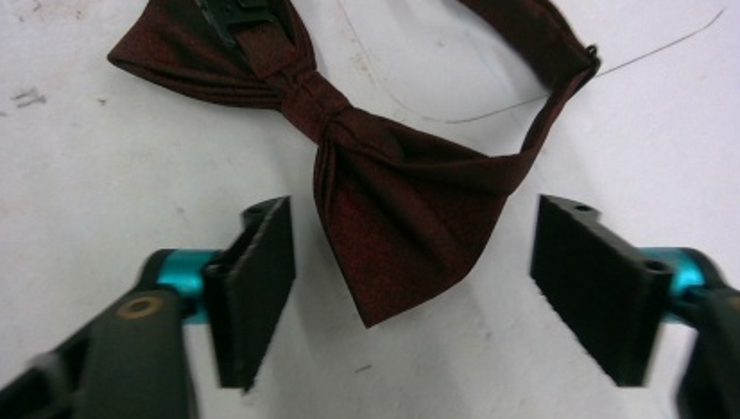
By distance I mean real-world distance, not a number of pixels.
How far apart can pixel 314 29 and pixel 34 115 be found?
89mm

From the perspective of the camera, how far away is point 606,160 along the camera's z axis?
129 mm

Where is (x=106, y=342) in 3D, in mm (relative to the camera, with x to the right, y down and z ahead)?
(-35, 18, 51)

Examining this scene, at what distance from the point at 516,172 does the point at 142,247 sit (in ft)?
0.34

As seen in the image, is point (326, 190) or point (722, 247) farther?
point (722, 247)

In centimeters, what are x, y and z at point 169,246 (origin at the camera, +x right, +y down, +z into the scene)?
(-5.8, 1.1, 11.3)

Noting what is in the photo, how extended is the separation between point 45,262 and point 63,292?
1.0cm

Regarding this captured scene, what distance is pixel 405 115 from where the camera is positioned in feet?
0.41

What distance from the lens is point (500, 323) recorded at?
0.384ft

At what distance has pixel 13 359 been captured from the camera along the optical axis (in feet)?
0.35

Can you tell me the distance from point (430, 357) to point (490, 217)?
44 mm

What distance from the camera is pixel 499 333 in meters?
0.12

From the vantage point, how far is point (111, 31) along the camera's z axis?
0.403 ft

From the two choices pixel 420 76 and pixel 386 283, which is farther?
pixel 420 76

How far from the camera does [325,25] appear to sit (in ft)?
0.42

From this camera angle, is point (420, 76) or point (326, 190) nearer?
point (326, 190)

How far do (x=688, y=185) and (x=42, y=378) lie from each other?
173mm

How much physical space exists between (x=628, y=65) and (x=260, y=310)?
14.6cm

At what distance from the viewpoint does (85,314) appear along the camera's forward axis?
0.356ft

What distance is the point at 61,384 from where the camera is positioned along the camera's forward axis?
2.08 inches

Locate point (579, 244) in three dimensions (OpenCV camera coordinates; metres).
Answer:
(0.042, 0.007, 0.077)
